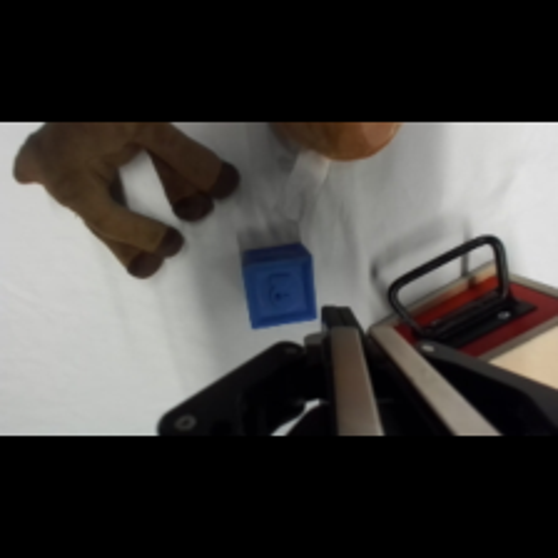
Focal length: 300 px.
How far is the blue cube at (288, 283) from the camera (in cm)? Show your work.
Physical size ~ 5.6 cm
Endpoints: (244, 290), (313, 280)
Apparent size = sqrt((313 - 244)**2 + (290 - 280)**2) = 70 px
Depth = focal length * physical size / apparent size = 300 * 5.6 / 70 = 24.0 cm
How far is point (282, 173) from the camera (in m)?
0.26
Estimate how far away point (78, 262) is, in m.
0.27
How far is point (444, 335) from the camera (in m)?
0.26
